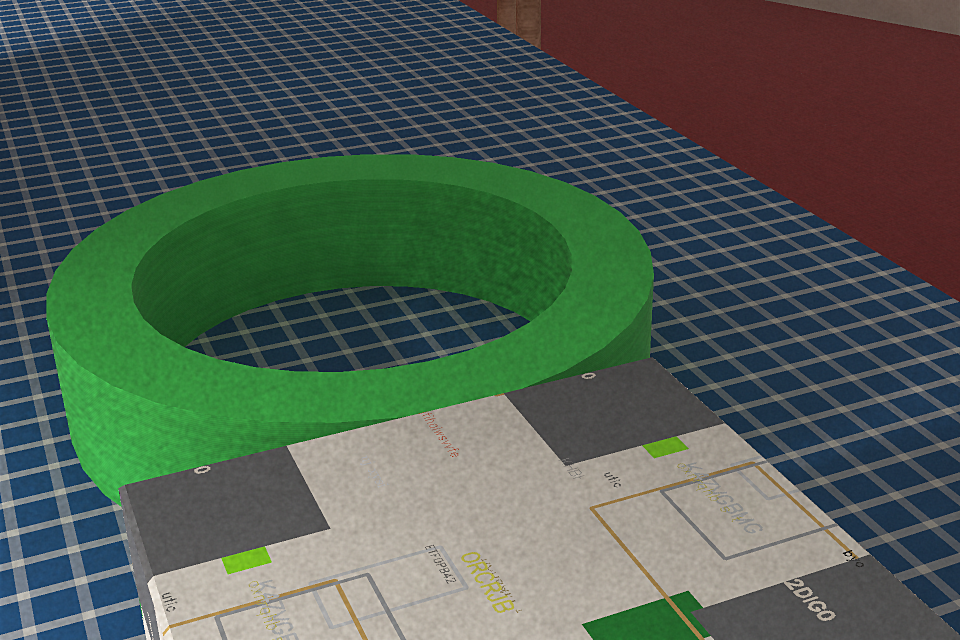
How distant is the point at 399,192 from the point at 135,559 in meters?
0.118

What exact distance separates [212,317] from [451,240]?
0.050 metres

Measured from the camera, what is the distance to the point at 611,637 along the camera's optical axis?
135 mm

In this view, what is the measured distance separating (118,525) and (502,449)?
6.9 centimetres

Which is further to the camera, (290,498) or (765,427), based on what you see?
(765,427)

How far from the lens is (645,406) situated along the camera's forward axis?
0.574ft

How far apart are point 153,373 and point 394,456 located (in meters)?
0.047

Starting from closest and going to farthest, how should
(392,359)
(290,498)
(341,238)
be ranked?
(290,498) → (392,359) → (341,238)

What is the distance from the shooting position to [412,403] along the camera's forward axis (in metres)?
0.183

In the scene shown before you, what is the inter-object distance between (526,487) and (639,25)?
257.3 centimetres

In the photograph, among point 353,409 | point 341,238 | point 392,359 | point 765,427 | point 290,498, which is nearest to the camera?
point 290,498

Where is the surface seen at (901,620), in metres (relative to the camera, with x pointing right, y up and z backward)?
(0.045, -0.032, -0.137)

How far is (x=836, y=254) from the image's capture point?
0.279 metres

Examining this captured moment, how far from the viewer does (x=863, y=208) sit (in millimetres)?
1796

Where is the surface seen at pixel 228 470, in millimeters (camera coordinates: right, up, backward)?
(-32, -19, -164)

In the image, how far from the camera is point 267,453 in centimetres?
16.7

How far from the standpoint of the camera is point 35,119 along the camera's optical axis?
36.7cm

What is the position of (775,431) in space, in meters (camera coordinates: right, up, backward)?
(0.050, -0.019, -0.219)

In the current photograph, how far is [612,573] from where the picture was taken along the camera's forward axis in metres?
0.144

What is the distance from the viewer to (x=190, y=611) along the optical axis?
140 mm

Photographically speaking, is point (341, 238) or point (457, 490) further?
point (341, 238)
